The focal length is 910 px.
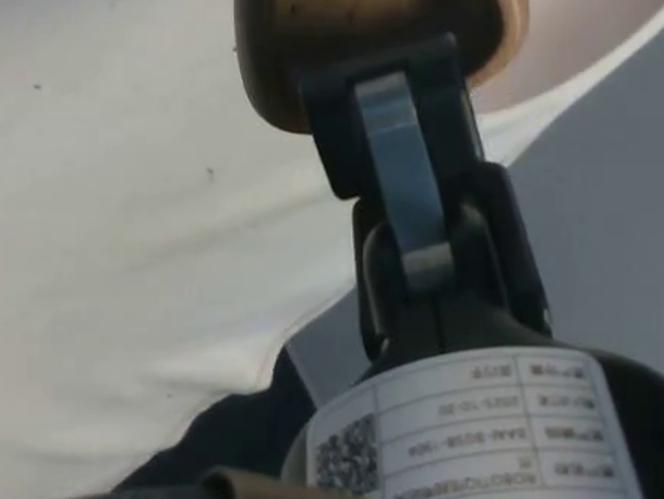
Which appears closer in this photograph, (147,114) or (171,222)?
(147,114)

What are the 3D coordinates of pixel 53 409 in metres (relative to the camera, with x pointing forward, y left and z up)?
(0.612, 0.188, -0.108)

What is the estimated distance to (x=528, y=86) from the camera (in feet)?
1.29

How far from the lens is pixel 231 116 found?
394mm

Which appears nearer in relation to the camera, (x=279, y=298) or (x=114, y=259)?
(x=114, y=259)

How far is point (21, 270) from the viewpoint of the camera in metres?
0.42

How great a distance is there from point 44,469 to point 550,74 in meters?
0.53

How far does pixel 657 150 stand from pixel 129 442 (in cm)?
83.5

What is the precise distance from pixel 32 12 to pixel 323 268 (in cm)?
37.1

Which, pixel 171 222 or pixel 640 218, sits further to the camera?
pixel 640 218

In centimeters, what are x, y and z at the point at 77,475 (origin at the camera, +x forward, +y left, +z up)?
(78.7, 22.0, -19.5)

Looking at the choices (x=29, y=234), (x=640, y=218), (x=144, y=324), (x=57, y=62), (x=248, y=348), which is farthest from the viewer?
(x=640, y=218)

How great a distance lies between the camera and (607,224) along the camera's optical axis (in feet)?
4.18

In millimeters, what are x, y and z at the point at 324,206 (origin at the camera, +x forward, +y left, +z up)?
(534, 4, 26)

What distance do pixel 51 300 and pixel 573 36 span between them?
28.2 centimetres

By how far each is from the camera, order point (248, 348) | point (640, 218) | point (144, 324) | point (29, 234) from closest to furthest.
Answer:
point (29, 234) → point (144, 324) → point (248, 348) → point (640, 218)

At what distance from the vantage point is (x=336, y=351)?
59.33 inches

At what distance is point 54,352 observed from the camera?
1.732 feet

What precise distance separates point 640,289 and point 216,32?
103.6cm

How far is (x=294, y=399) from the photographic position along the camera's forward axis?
4.935 feet

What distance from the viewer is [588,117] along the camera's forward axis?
129.5 centimetres

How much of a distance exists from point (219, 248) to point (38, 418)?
0.666 ft

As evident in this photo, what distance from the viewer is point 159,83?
13.67 inches
